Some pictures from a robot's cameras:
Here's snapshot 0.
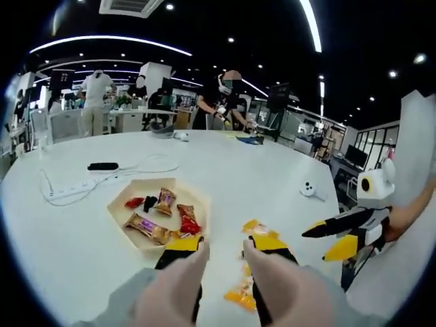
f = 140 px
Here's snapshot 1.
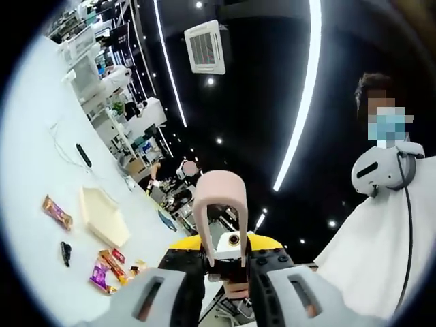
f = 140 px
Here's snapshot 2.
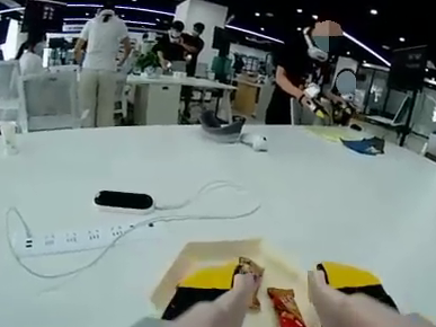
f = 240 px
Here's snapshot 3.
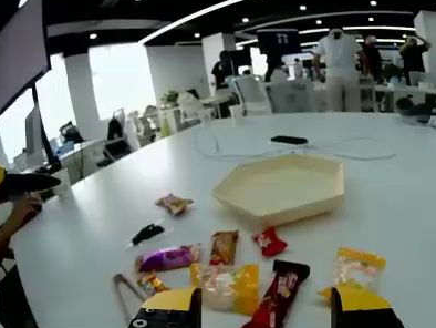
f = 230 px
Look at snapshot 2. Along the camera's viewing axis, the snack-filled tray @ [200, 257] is 31.8 centimeters out.
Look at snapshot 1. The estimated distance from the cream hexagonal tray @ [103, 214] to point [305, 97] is 183.8 centimeters.
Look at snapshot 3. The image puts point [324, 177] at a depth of 36.7 centimeters.
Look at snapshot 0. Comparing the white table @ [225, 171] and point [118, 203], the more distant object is the white table @ [225, 171].
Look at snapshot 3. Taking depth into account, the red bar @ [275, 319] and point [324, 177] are 27.7 centimeters apart.
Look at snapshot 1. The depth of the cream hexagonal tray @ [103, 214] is 32.6 centimeters.
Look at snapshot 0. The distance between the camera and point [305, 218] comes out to 35.2 centimeters.
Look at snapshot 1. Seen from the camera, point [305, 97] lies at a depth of 125.5 centimeters.
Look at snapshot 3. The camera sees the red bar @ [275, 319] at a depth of 15.1 centimeters.
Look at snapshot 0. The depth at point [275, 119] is 171.4 centimeters.
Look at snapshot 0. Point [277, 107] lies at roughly 167.7 centimeters from the camera.
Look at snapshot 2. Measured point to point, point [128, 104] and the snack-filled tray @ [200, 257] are 313.8 centimeters apart.
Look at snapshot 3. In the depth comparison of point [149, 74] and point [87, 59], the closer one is point [87, 59].
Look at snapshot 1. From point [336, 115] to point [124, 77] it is 302.8 centimeters.
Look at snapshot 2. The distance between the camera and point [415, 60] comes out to 114.9 centimeters.
